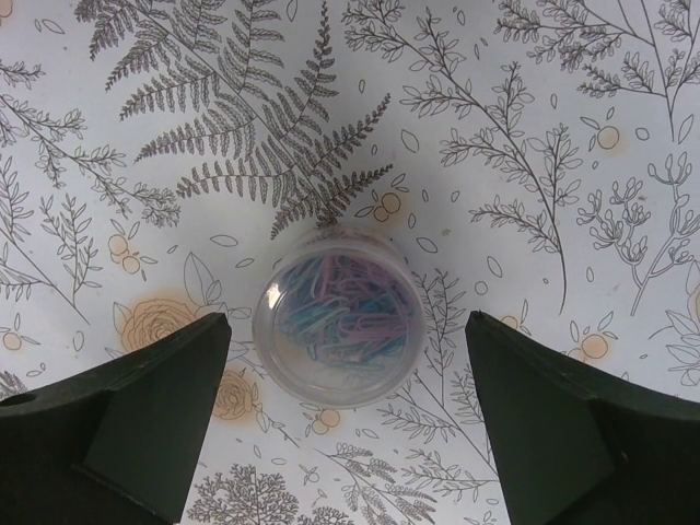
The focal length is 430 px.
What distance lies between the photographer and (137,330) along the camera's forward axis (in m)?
0.205

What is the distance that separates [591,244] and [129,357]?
0.183 metres

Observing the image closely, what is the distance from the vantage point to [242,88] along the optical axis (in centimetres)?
17.7

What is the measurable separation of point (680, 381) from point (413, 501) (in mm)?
143

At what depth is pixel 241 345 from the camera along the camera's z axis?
20.5 centimetres

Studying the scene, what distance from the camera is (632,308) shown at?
19.4 cm

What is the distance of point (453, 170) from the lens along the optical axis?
0.598ft

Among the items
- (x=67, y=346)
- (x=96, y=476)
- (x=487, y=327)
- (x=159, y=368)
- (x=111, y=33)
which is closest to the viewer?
(x=96, y=476)

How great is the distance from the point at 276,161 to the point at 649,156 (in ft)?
0.515

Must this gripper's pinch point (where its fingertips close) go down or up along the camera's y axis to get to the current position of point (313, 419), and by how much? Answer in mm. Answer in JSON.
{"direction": "down", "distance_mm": 57}

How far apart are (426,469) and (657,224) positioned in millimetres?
158

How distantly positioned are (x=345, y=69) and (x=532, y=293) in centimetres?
12.7

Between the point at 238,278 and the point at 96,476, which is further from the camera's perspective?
the point at 238,278

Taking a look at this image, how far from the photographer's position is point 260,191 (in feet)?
0.613

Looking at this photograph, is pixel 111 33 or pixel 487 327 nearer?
pixel 487 327

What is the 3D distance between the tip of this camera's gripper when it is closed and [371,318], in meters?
0.010

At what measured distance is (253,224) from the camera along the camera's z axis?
0.625ft

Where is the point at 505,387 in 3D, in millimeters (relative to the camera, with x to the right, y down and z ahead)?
(41, 32, 113)

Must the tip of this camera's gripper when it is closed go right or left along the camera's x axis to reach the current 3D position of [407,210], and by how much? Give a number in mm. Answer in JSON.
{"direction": "right", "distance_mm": 26}

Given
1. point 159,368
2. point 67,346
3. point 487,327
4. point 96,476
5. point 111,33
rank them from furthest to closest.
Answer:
point 67,346 > point 111,33 > point 487,327 > point 159,368 > point 96,476

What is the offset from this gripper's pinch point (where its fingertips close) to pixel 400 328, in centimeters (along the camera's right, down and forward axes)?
(1.9, 0.3, 0.4)

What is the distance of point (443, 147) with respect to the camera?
180mm

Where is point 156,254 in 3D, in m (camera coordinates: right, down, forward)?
(-0.088, -0.006, 0.195)

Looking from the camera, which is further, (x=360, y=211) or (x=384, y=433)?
(x=384, y=433)

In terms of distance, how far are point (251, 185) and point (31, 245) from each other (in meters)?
0.108

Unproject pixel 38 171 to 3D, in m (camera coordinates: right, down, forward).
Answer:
(-0.138, -0.043, 0.188)

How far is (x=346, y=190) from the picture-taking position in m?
0.186
